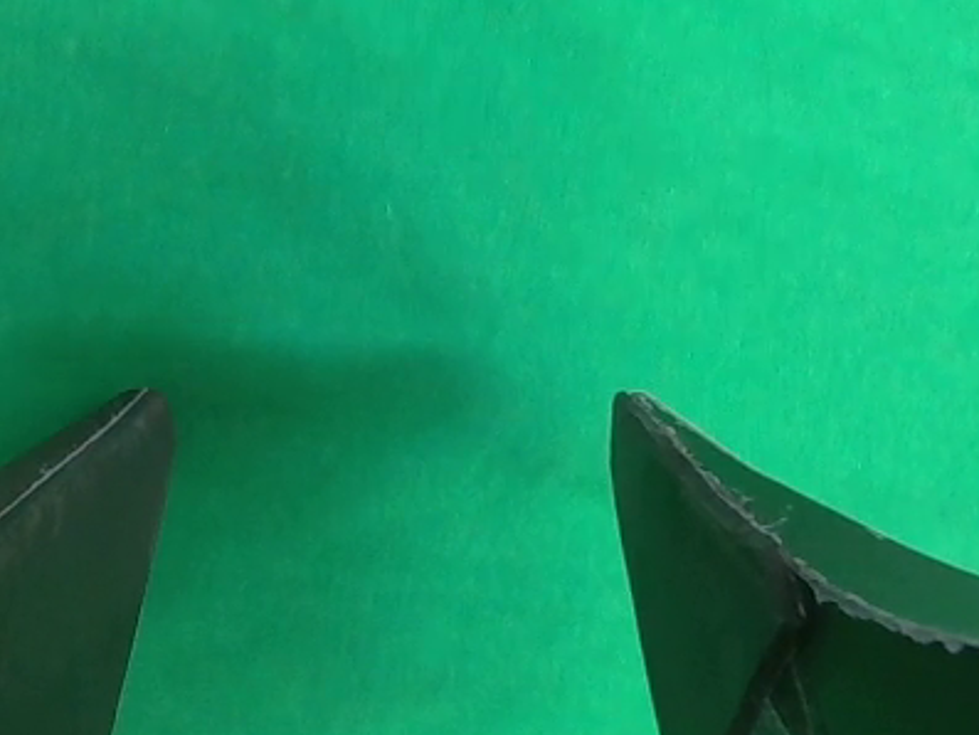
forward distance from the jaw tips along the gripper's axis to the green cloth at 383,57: 5.5 cm.
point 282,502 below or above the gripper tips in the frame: Below.
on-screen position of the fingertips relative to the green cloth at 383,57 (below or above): Below.
